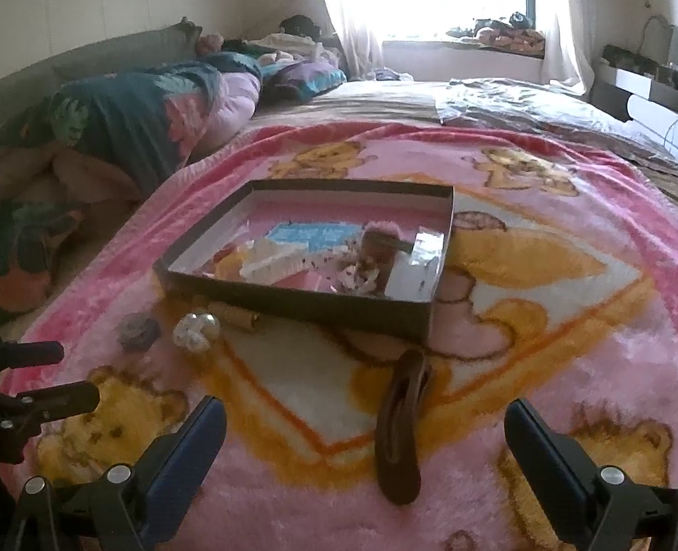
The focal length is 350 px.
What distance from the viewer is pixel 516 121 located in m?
0.753

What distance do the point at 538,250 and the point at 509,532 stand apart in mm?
303

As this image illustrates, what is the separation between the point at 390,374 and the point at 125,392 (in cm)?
23.3

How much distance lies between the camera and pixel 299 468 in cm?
19.2

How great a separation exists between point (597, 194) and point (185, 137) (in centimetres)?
76.8

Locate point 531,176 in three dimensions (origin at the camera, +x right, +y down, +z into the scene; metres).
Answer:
(0.319, -0.174, 0.504)

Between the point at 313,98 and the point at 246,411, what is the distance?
52.41 inches

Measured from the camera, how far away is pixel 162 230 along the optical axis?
0.515 metres

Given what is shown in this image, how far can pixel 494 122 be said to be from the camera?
2.397 feet

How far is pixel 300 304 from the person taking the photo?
290 mm

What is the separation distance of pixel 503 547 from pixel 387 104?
1.186 meters

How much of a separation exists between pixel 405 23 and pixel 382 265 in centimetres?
297.4

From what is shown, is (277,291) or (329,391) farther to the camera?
(277,291)

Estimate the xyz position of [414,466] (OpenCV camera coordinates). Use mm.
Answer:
(41, 104, 166)

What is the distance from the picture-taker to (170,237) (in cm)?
49.3

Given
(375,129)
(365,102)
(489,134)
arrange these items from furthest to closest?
1. (365,102)
2. (375,129)
3. (489,134)

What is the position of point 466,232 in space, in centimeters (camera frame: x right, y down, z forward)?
(15.1, -5.3, 39.1)

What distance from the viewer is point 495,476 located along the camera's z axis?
0.168m

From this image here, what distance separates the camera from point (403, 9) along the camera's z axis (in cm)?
225.5

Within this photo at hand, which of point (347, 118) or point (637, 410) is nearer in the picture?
point (637, 410)

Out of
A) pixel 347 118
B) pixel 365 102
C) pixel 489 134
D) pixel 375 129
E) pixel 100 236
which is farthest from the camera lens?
pixel 365 102

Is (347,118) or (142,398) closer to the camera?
(142,398)

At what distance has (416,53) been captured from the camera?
7.642 ft
